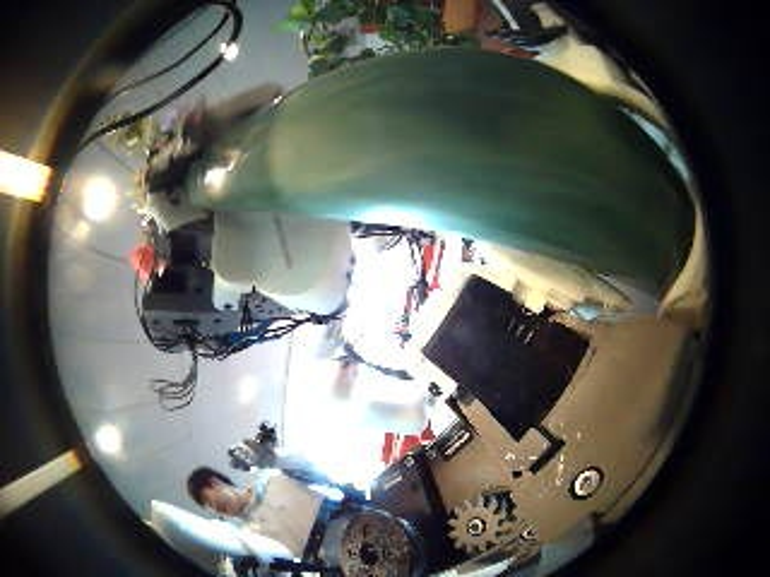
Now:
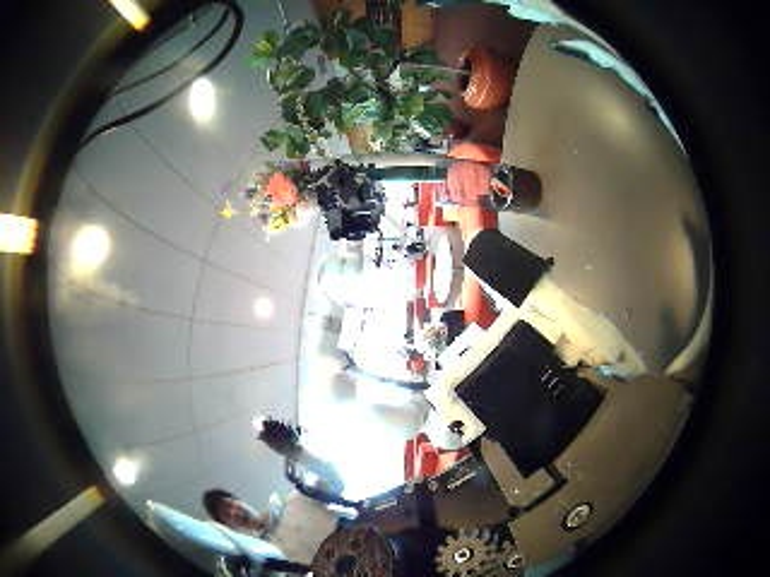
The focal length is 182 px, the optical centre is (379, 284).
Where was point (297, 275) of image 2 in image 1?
hidden
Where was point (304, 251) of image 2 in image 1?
hidden
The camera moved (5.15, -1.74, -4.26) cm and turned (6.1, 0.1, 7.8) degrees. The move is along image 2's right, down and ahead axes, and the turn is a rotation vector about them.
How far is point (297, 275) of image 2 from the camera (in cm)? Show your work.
Match in image 1: hidden, so can't triangulate
Depth by eye ≈ 284.5 cm
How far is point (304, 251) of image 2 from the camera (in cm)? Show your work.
Match in image 1: hidden, so can't triangulate
Depth by eye ≈ 304.5 cm
